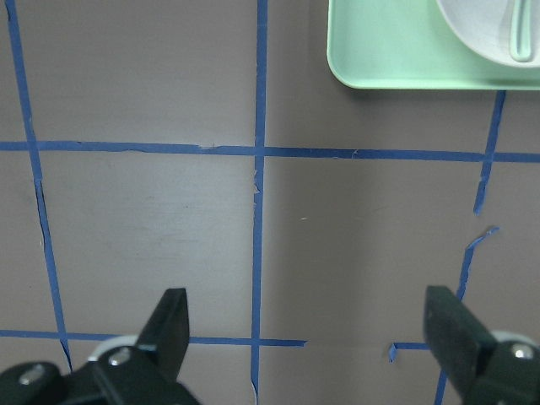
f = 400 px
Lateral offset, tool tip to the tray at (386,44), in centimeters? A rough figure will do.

right by 9 centimeters

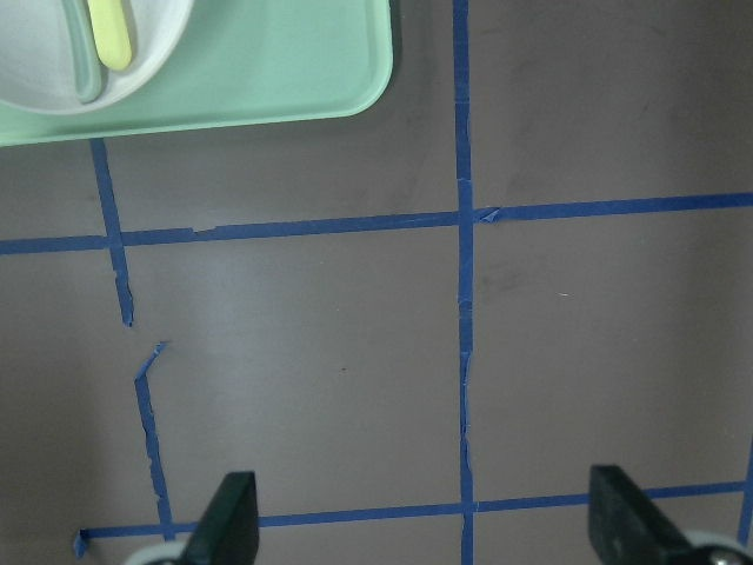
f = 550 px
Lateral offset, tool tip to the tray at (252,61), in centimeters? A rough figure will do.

left by 9 centimeters

